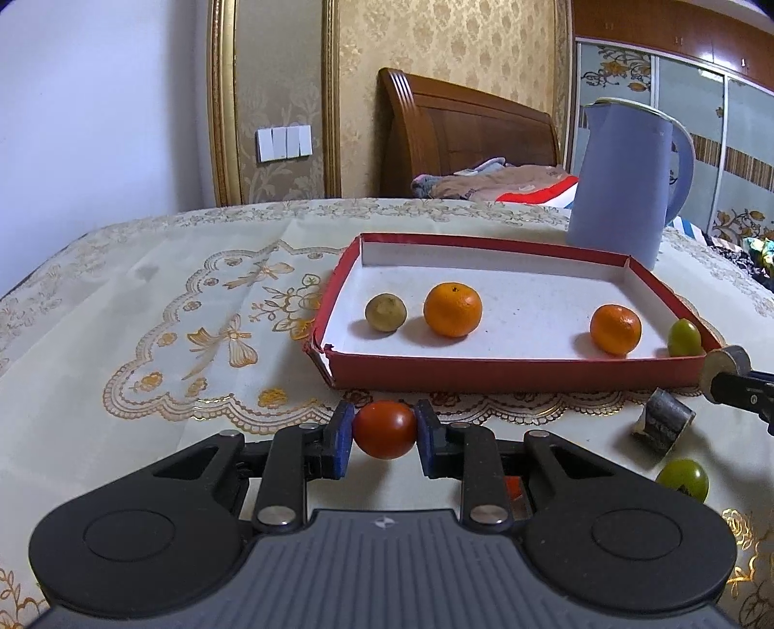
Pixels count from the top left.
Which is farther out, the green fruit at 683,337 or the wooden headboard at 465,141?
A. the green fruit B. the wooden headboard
B
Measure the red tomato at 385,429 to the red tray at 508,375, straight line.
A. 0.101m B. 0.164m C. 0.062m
A
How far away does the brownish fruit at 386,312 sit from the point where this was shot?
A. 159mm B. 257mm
B
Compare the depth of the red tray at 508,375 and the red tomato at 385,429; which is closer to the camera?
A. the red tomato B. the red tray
A
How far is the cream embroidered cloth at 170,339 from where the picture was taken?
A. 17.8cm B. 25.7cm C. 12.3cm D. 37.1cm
B
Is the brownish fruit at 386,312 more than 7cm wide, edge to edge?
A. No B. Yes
A
